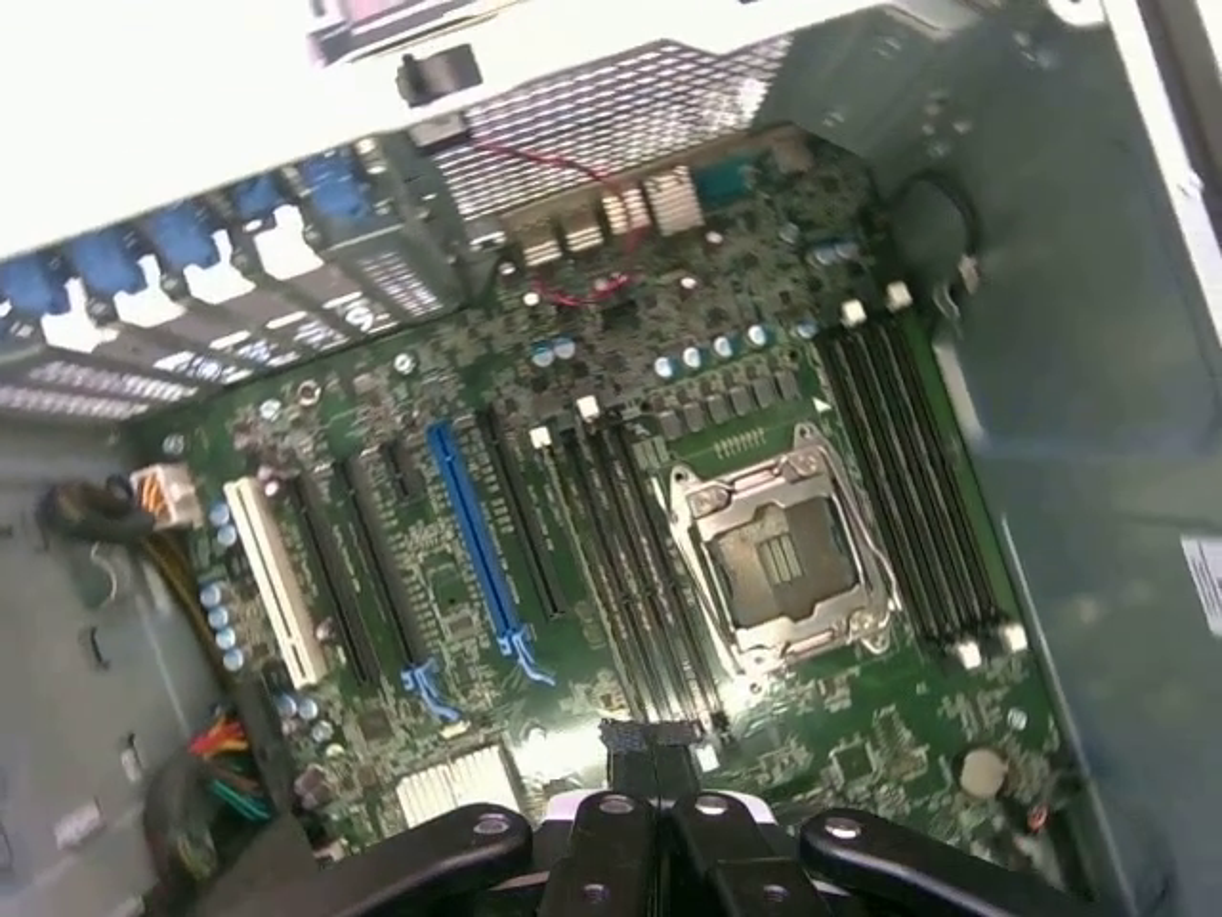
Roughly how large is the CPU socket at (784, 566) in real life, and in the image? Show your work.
Actual span ≈ 8.3 cm
Edge pixels: (751, 467), (814, 653)
Span in pixels = √((814 − 751)² + (653 − 467)²) = 196 px
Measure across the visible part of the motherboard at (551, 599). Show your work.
Actual span ≈ 30.8 cm
Edge pixels: (273, 691), (966, 464)
Span in pixels = √((966 − 273)² + (691 − 464)²) = 729 px
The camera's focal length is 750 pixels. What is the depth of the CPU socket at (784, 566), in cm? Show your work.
Depth = focal length × actual span ÷ span in pixels = 750 × 8.3 ÷ 196 = 31.8 cm
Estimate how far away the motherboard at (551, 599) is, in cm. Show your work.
Depth = focal length × actual span ÷ span in pixels = 750 × 30.8 ÷ 729 = 31.7 cm
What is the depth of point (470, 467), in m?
0.316
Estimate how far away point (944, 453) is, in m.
0.320
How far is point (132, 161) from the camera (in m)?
0.160
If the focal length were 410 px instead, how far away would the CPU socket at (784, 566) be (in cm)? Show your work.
Depth = focal length × actual span ÷ span in pixels = 410 × 8.3 ÷ 196 = 17.4 cm
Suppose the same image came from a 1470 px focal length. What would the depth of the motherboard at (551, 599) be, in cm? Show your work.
Depth = focal length × actual span ÷ span in pixels = 1470 × 30.8 ÷ 729 = 62.1 cm
